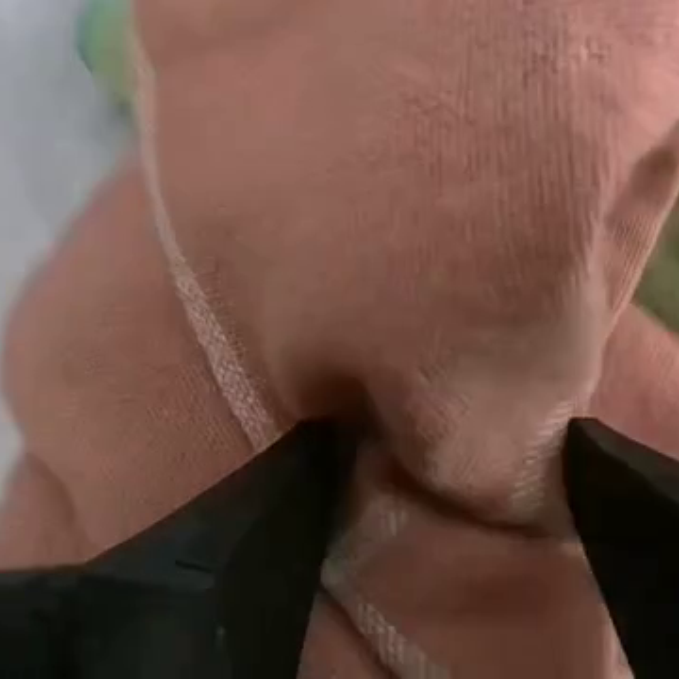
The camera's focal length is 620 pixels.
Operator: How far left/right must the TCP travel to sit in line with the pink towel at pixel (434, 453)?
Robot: Left: 0.4 centimetres.
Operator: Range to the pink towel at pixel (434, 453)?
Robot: Roughly 9.8 centimetres.
